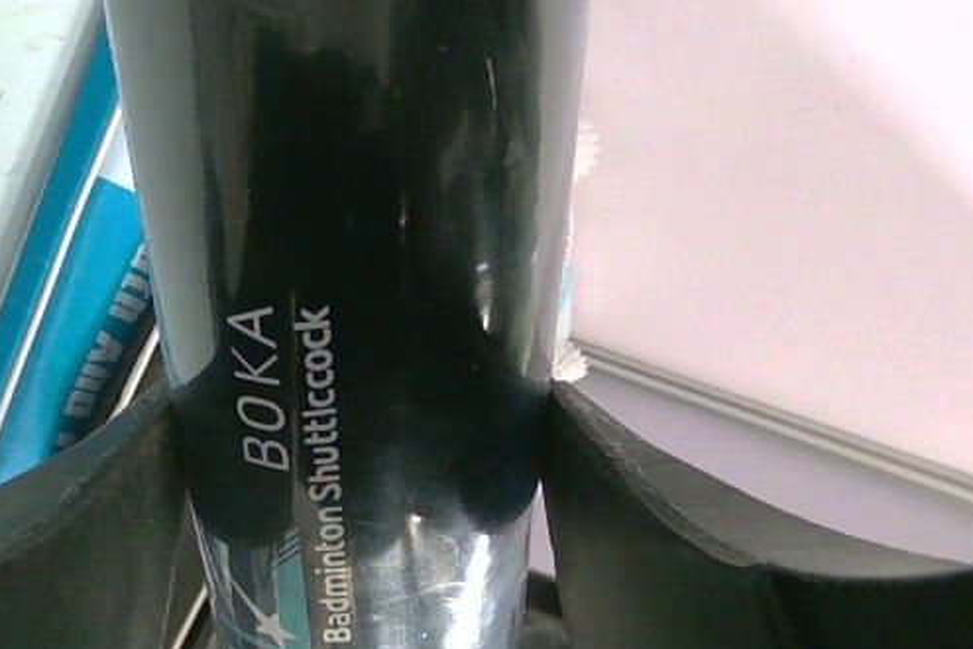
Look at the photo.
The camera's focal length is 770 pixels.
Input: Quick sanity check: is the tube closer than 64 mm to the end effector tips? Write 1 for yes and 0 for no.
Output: 0
